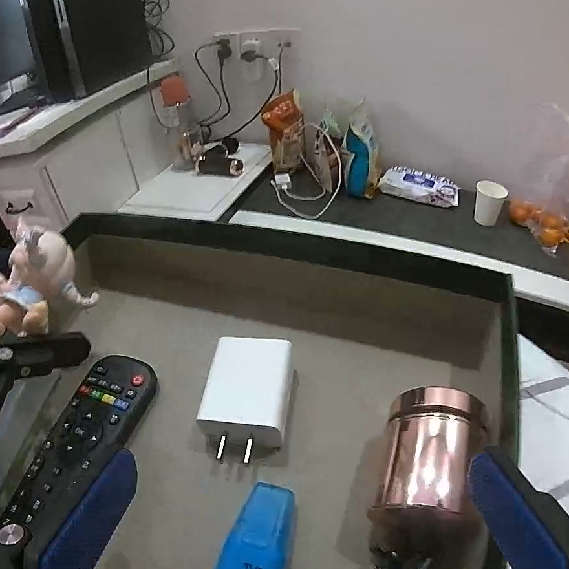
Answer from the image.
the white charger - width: 0.041 m
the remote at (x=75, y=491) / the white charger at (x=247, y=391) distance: 0.106 m
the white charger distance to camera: 0.181 m
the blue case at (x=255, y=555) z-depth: 0.139 m
